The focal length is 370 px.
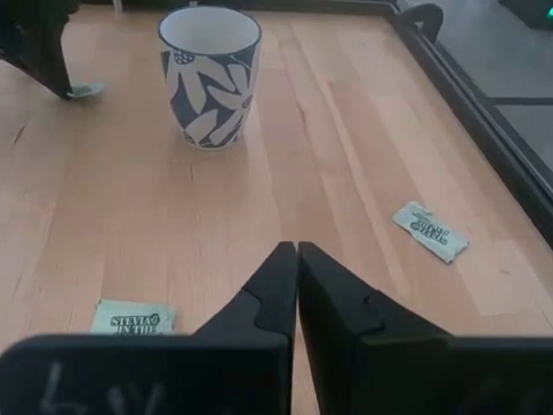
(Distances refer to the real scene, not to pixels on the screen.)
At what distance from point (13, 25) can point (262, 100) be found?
24.7cm

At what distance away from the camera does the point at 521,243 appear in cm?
34.5

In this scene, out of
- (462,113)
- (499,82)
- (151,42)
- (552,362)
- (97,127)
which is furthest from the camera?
(499,82)

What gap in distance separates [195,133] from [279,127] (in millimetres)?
100

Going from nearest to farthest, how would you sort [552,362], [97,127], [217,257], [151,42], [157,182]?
1. [552,362]
2. [217,257]
3. [157,182]
4. [97,127]
5. [151,42]

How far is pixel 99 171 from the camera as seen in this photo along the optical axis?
1.088 ft

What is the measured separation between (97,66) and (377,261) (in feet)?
1.27

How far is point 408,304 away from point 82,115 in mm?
357

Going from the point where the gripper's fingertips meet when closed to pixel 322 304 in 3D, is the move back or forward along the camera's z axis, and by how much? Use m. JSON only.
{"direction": "back", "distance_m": 0.027}

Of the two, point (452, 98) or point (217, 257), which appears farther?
point (452, 98)

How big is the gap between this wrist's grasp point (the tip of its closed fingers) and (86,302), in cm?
20.6

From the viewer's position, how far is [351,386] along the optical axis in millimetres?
66

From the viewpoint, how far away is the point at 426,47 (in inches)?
21.25

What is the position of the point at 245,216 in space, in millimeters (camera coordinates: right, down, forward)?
(-27, 8, 322)

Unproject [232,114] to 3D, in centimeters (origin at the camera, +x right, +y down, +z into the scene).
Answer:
(-4.0, -8.3, 33.2)

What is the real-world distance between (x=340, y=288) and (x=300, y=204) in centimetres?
26.2

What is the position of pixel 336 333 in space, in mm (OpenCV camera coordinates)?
(12, 24, 72)

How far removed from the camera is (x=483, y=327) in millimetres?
286

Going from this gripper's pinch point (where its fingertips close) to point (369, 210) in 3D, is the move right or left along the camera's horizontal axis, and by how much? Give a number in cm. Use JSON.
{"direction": "right", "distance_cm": 7.9}

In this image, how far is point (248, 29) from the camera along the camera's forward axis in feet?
1.04

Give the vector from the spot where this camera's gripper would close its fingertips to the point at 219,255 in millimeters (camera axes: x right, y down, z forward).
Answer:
(-51, 19, 184)

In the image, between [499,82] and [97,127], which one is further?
[499,82]

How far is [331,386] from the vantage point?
0.08m

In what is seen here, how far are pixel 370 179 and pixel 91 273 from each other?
10.35 inches

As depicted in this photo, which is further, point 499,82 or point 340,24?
point 499,82

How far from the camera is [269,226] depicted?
31.8 cm

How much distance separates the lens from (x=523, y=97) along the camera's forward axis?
7.697 feet
